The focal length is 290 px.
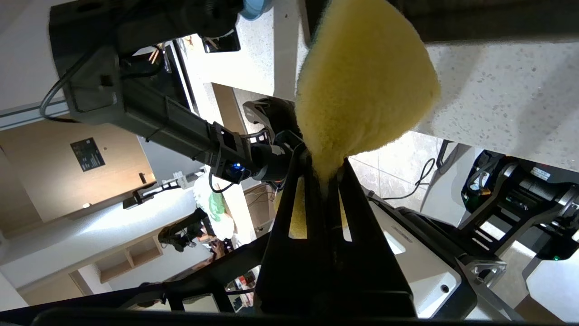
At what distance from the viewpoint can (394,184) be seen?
5.381 feet

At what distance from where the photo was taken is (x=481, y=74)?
265 millimetres

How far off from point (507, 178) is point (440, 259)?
0.64m

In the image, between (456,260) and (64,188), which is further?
(64,188)

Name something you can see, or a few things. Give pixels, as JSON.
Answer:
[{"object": "sponge", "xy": [362, 81]}]

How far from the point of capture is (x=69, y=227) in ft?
9.76

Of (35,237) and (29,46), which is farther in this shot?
(35,237)

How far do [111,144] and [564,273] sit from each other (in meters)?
3.46

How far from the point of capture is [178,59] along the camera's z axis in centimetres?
127.9

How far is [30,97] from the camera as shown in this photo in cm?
143.1

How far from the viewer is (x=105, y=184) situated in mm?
3089

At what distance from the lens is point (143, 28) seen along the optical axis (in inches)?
13.16

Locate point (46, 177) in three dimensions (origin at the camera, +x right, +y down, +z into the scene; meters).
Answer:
(-2.362, 0.165, 2.821)

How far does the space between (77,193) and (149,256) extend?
244.8 cm

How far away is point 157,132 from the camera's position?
44.3 centimetres

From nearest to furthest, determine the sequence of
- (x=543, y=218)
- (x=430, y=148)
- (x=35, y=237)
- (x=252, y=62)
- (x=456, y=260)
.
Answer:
(x=456, y=260)
(x=252, y=62)
(x=543, y=218)
(x=430, y=148)
(x=35, y=237)

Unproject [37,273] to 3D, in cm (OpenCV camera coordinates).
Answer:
(-240.4, 107.7, 276.6)

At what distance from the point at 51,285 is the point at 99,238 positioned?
22.40 inches
